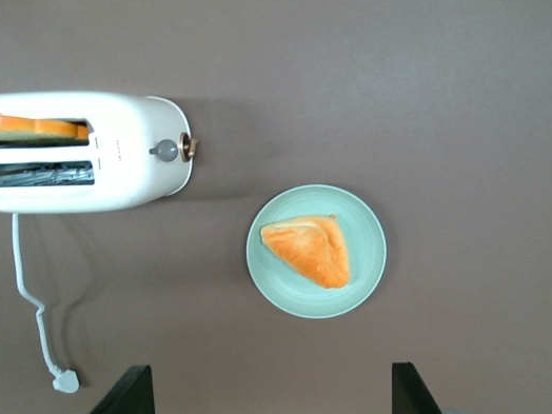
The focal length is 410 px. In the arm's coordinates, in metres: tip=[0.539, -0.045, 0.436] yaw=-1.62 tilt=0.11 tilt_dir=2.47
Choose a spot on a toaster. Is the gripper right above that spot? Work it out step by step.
Toaster: at (134, 161)
Spot straight below the gripper: (315, 193)
Gap right in the image ≈ -0.183 m
Gap up in the image ≈ 0.059 m
Image right, in the arm's axes = (cos(yaw), sin(yaw)) = (cos(-1.62), sin(-1.62)) = (-0.049, -0.999)
Image up, in the arm's axes = (-sin(yaw), cos(yaw)) = (0.999, -0.049)
Move = gap right × image right + gap up × image up = -0.183 × (-0.049, -0.999) + 0.059 × (0.999, -0.049) = (0.068, 0.180) m
Goal = tip + move = (0.539, -0.045) + (0.068, 0.180) = (0.607, 0.135) m
Distance to move = √(0.068² + 0.180²) = 0.192 m
Lined up (within 0.02 m)? 0.192 ≥ 0.02, so no
